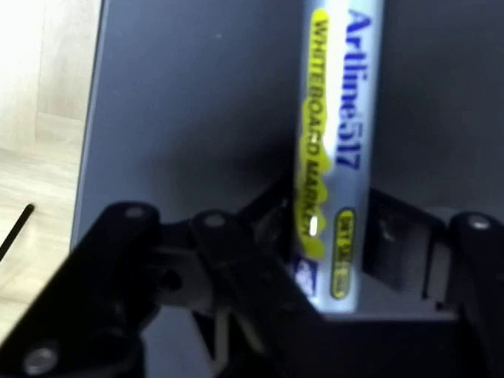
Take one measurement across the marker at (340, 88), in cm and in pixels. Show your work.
Actual span ≈ 1.8 cm
Opposite edges: (300, 86), (376, 90)
Apparent span = √((376 - 300)² + (90 - 86)²) = 76 px
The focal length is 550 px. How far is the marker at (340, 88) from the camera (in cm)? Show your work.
Distance from the camera = focal length × actual span / apparent span = 550 × 1.8 / 76 = 13.0 cm
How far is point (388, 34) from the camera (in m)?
0.144
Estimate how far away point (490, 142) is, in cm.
15.5
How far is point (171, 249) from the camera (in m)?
0.119
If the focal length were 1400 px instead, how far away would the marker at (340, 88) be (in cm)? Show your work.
Distance from the camera = focal length × actual span / apparent span = 1400 × 1.8 / 76 = 33.2 cm
